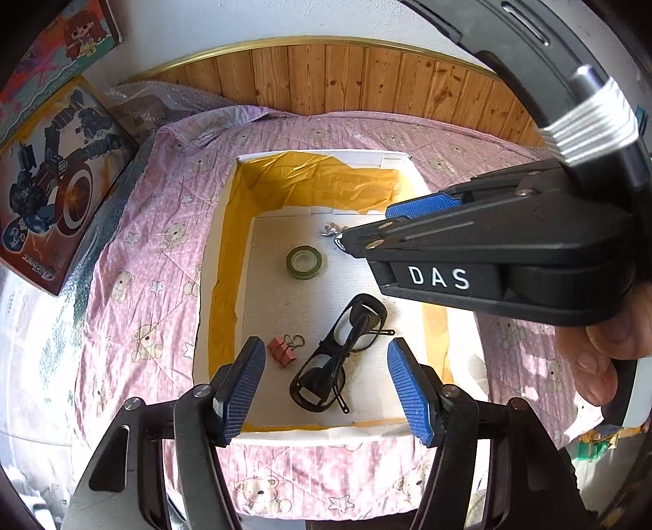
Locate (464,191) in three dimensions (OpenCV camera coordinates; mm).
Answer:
(79, -49, 122)

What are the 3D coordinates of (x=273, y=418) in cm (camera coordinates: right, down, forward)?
(-5.8, 15.7, 24.1)

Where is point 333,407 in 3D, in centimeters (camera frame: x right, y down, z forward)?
(0.8, 14.3, 24.8)

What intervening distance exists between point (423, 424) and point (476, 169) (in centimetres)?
61.1

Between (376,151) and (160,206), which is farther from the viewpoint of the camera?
(160,206)

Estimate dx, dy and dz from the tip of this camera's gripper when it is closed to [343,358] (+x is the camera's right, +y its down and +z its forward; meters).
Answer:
(0.019, 0.051, 0.125)

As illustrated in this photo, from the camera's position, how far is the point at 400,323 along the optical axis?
30.0cm

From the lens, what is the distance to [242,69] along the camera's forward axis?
1.448 feet

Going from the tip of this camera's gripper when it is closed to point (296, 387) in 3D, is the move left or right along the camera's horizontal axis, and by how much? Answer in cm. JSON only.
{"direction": "left", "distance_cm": 3.0}

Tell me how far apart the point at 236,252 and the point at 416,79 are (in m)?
0.61

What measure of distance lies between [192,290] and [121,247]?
187mm

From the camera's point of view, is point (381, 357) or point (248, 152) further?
point (248, 152)

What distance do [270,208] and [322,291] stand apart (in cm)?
15.3

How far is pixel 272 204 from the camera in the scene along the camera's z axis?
0.35 meters

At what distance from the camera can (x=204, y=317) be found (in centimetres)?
19.3

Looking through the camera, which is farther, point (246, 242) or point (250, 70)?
point (250, 70)

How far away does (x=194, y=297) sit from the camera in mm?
313

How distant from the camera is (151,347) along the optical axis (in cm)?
27.4

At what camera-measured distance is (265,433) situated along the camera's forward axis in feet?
0.48

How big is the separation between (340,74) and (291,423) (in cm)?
70.5

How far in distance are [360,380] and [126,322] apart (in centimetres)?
34.6

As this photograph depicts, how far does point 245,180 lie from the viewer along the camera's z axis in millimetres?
309

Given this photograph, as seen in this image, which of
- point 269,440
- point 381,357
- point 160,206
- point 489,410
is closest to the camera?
point 489,410

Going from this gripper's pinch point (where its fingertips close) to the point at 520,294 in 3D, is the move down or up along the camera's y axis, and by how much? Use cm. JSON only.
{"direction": "up", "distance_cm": 3.1}

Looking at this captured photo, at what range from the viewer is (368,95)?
20.53 inches

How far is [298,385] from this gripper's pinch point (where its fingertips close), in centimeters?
13.8

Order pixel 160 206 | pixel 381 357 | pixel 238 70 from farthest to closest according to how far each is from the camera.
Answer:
pixel 238 70, pixel 160 206, pixel 381 357
